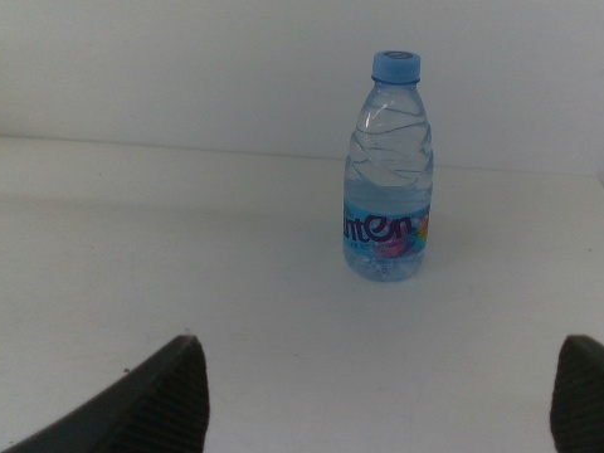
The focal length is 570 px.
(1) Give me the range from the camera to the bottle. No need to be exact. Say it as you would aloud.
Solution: Thirty-nine centimetres
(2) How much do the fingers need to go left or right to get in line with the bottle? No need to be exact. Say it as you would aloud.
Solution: Right two centimetres
